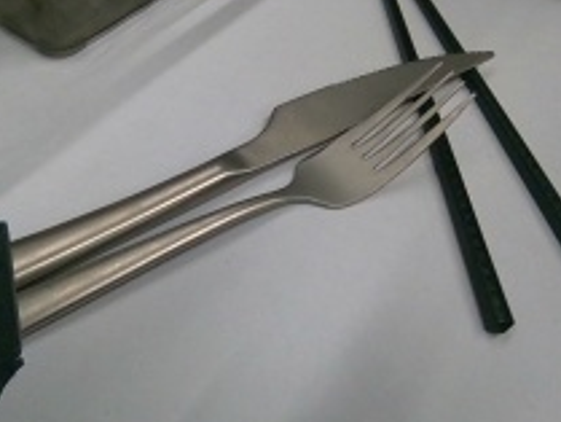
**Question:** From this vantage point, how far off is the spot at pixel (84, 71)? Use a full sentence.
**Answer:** The spot at pixel (84, 71) sits 208 mm from the camera.

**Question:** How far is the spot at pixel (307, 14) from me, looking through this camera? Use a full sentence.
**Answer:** The camera is separated from the spot at pixel (307, 14) by 248 mm.

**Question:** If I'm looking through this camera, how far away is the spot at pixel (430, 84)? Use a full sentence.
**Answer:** Judging by eye, the spot at pixel (430, 84) is 225 mm from the camera.

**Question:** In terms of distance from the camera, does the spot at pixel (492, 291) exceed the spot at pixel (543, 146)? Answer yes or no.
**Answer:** no

